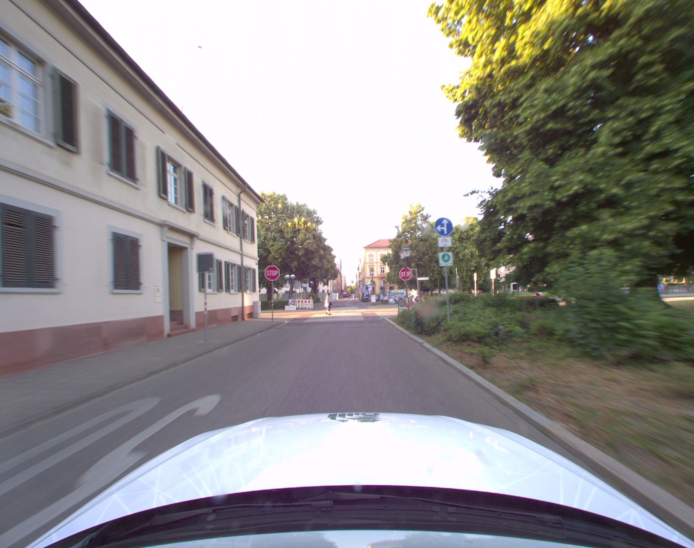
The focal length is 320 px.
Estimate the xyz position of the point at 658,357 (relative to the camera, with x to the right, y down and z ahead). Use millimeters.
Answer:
(5053, 1345, 5025)

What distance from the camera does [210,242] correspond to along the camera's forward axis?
1528 centimetres

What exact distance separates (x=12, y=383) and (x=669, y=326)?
11407 mm

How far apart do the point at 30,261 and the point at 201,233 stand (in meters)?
7.94

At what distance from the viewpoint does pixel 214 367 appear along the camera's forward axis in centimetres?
712

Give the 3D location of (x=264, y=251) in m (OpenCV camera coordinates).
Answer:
(-9.50, -2.47, 37.12)

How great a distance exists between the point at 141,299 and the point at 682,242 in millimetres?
18310

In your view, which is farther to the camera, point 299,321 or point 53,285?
point 299,321

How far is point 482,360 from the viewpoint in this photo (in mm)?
5865

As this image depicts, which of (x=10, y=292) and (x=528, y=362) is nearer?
(x=528, y=362)

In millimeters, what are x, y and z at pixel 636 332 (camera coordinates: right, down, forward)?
(4705, 946, 5062)

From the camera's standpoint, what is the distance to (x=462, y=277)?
128 ft

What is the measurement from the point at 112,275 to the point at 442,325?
31.5 ft

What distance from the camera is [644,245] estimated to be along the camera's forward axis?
24.8ft

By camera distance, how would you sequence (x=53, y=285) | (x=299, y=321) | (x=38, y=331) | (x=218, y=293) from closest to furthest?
(x=38, y=331) < (x=53, y=285) < (x=218, y=293) < (x=299, y=321)

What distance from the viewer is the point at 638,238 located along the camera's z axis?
7.86 metres

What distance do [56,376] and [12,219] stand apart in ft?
10.8

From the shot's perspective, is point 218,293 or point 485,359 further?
point 218,293

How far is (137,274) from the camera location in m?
10.1

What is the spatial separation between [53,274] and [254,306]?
14496 millimetres

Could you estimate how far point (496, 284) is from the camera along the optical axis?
1076cm

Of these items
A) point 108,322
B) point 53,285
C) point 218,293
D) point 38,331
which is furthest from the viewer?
point 218,293

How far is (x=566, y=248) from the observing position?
8.87m
